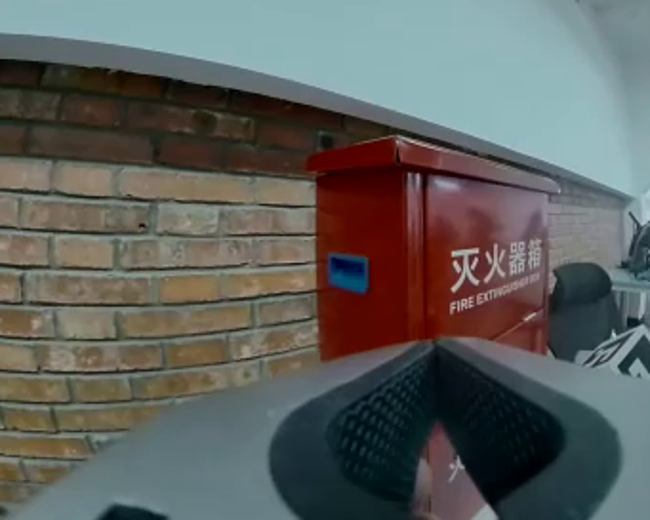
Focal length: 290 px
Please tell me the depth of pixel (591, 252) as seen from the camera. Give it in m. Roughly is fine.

1.43 m.

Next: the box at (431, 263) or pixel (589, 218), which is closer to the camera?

The box at (431, 263).

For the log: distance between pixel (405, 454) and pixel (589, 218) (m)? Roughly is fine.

2.15 m.

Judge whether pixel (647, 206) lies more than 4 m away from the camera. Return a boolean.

False

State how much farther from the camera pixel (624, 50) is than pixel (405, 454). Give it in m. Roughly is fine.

1.22 m.

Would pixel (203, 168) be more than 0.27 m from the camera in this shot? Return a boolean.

True

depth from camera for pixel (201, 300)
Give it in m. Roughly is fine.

0.56 m.

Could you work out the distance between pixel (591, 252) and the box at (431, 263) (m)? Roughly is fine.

2.05 m.

